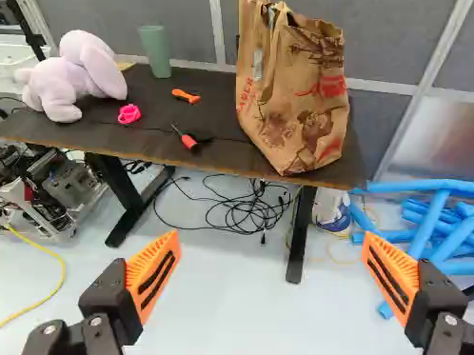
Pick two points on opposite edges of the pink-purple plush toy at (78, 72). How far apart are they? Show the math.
Real size ~ 29.2 cm
Edge pixels: (23, 97), (114, 57)
Apparent size = sqrt((114 - 23)**2 + (97 - 57)**2) = 99 px
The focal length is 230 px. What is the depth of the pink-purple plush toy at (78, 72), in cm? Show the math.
Depth = focal length * real size / apparent size = 230 * 29.2 / 99 = 67.8 cm
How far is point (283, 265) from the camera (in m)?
1.089
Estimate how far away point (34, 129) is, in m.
0.654
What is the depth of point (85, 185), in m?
1.147
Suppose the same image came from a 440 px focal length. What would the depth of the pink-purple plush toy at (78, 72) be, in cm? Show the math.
Depth = focal length * real size / apparent size = 440 * 29.2 / 99 = 129.8 cm
